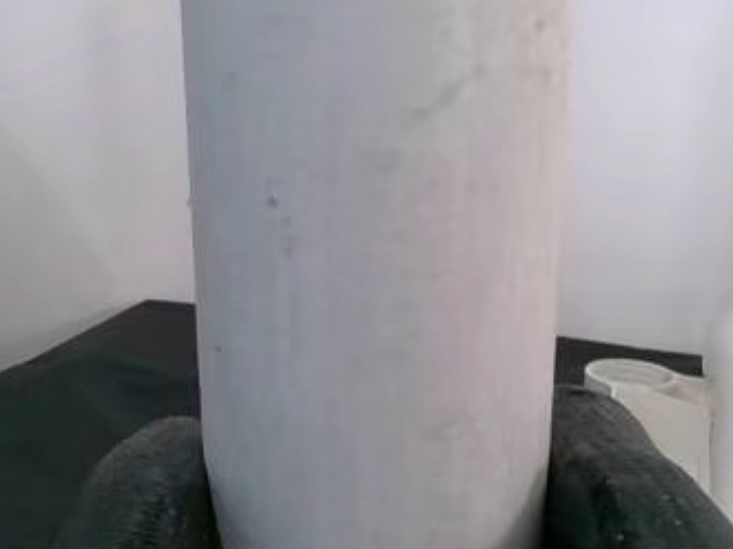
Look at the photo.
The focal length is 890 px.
camera depth of the surface at column 626, row 445: 8.1 centimeters.
straight-line distance the surface at column 626, row 445 to the surface at column 173, row 431: 4.3 centimeters.
the surface at column 173, row 431 observed depth: 8.8 centimeters.
the surface at column 182, row 512 z distance from camera: 7.5 centimeters.
est. distance the surface at column 397, row 311 to the surface at column 307, row 90: 1.7 centimeters.
depth to the surface at column 211, row 189: 7.1 centimeters.
estimated depth of the surface at column 307, row 90: 6.5 centimeters.
